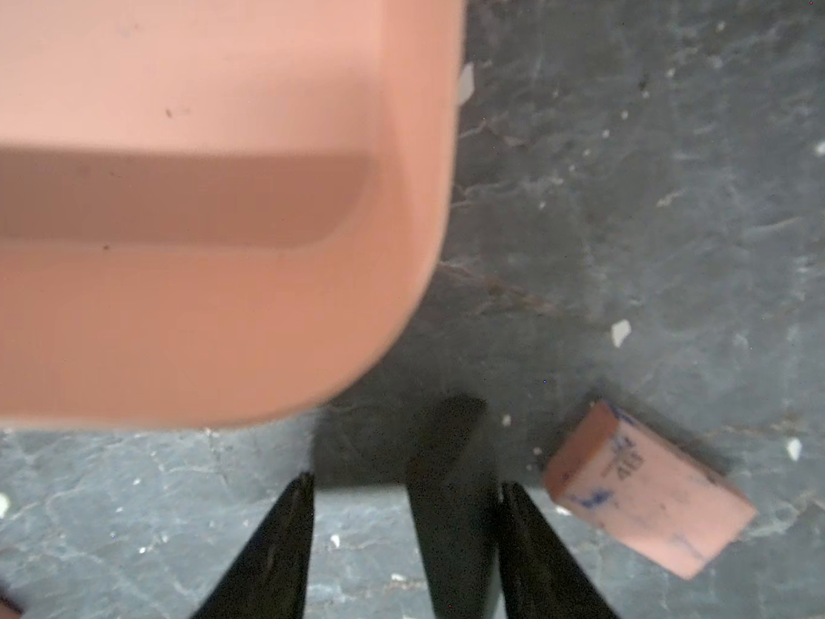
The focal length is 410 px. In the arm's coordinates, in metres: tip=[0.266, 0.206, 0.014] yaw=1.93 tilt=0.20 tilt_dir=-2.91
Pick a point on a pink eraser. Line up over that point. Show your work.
Pink eraser: pixel (618, 475)
Where the gripper would land: (413, 500)
Gap right in the image ≈ 0.047 m
Gap up in the image ≈ 0.007 m
Image right, in the arm's axes = (cos(yaw), sin(yaw)) = (cos(1.93), sin(1.93)) = (-0.352, 0.936)
Image up, in the arm's axes = (-sin(yaw), cos(yaw)) = (-0.936, -0.352)
Move = gap right × image right + gap up × image up = 0.047 × (-0.352, 0.936) + 0.007 × (-0.936, -0.352) = (-0.023, 0.042) m
Target = tip + move = (0.266, 0.206) + (-0.023, 0.042) = (0.243, 0.248) m
Distance to move = √((-0.023)² + 0.042²) = 0.048 m
Already lined up (within 0.02 m)? 0.048 ≥ 0.02, so no
